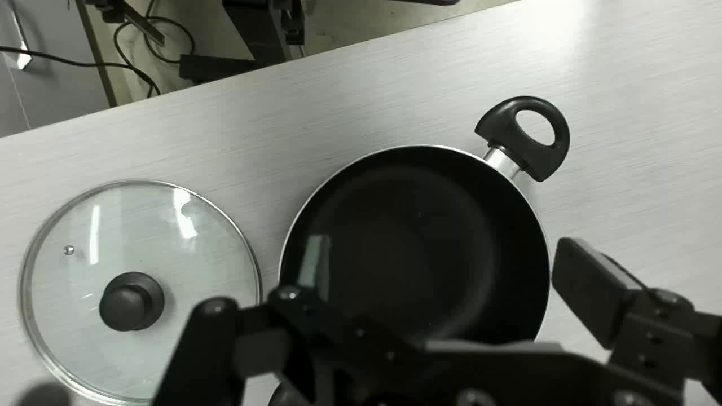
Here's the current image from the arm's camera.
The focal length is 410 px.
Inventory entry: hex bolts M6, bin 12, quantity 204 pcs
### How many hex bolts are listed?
204 pcs

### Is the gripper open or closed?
The gripper is open.

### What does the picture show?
A black pan and a round glass lid lie on a light, brushed-looking surface, with a dark gripper at the bottom edge and cables in the background.

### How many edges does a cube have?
12 edges

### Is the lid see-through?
Yes, it's glass.

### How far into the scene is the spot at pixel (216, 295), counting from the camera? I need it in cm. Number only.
45.8

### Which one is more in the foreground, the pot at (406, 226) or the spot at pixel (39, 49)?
pot at (406, 226)

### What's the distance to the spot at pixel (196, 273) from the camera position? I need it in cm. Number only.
45.5

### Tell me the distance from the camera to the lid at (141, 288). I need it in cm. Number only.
40.2

